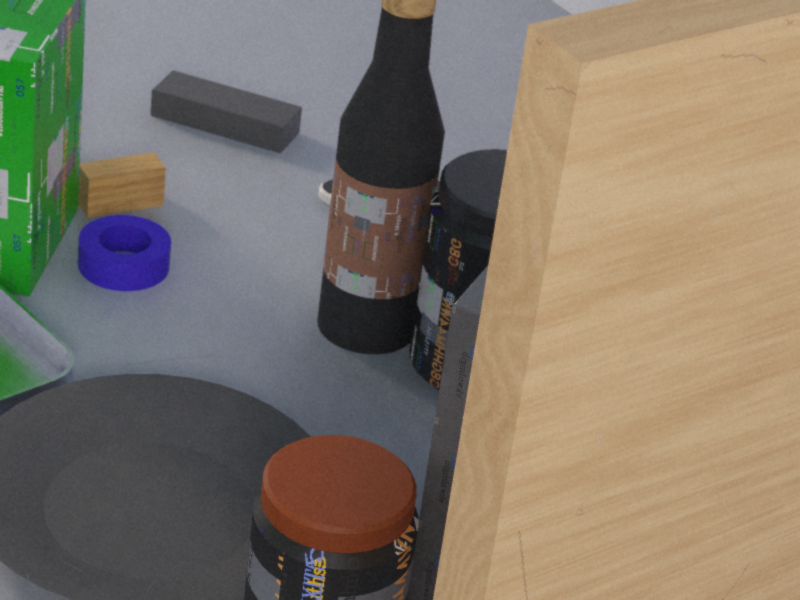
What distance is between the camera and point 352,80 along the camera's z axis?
5.092ft

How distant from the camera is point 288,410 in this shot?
1.22 metres

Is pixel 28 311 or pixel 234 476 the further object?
pixel 28 311

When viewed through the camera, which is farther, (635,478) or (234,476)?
(234,476)

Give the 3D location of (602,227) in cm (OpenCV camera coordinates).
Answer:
(4.8, -1.7, 51.4)

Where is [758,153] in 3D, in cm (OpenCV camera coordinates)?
(8.9, -3.6, 53.4)

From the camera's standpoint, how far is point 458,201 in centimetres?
118.3

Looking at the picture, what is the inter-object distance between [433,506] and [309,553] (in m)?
0.08

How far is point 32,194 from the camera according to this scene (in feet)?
4.08

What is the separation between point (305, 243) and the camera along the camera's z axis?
1366 millimetres

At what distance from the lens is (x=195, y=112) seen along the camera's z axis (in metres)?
1.46

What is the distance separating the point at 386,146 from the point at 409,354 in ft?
0.45

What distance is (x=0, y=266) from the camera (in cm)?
127.3

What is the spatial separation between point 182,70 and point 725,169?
1041 mm

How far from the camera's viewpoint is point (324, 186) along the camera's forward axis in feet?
4.63

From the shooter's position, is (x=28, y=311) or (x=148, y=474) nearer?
(x=148, y=474)

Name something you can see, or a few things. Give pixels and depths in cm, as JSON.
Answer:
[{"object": "block", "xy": [226, 111], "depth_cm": 145.2}]

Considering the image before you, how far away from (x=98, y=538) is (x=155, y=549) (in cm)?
3.0
